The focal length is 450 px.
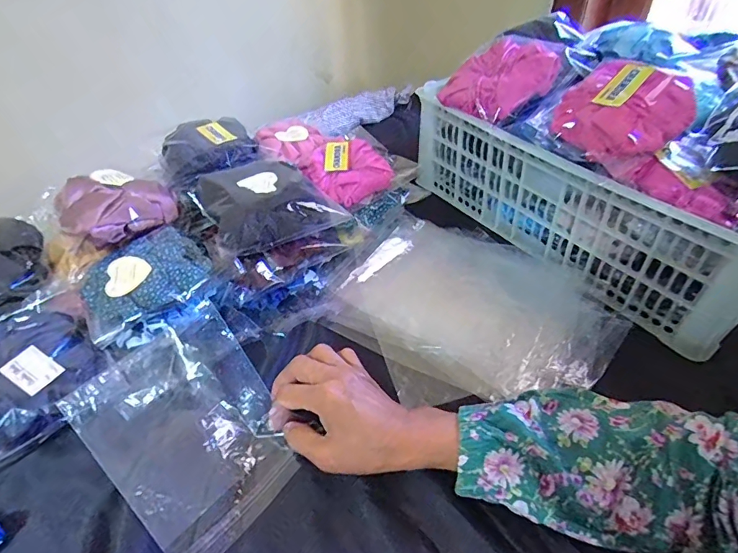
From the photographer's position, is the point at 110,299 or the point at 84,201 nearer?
the point at 110,299

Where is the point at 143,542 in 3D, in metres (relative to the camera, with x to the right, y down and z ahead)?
(-0.169, 0.199, 0.336)

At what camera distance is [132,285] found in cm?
42.7

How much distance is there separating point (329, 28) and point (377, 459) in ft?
2.39

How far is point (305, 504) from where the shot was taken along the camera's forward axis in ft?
1.19

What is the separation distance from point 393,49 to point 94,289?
1.12 m

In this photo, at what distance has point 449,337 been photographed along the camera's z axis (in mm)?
469

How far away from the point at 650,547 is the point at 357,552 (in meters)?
0.21

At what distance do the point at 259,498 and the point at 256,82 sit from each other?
2.142 feet

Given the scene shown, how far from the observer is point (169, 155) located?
536 millimetres

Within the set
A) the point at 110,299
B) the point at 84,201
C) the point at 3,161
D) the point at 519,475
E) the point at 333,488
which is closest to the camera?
the point at 519,475

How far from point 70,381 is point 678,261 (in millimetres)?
560

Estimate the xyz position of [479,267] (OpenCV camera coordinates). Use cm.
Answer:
(13.1, -1.1, 53.3)

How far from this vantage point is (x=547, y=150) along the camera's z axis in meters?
0.47

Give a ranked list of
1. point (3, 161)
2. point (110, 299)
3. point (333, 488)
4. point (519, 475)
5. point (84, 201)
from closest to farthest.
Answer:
point (519, 475) < point (333, 488) < point (110, 299) < point (84, 201) < point (3, 161)

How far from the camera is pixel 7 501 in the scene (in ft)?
1.22

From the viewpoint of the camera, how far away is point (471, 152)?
0.58 m

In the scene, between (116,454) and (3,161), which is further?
(3,161)

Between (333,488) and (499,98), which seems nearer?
(333,488)

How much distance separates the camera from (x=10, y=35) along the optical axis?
0.66 meters

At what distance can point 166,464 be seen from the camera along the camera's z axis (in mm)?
365

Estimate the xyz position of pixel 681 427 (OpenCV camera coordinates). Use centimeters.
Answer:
(22.3, 10.8, 32.1)

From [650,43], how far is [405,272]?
1.140 ft
